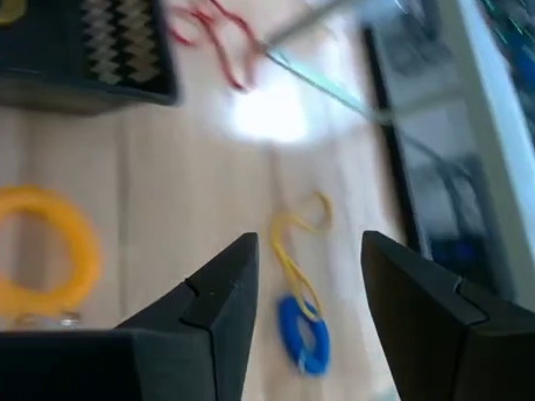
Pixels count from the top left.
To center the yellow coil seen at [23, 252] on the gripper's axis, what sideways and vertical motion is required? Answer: 11.6 centimetres to the left, 2.2 centimetres down
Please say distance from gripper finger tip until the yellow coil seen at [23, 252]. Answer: 12.4 centimetres
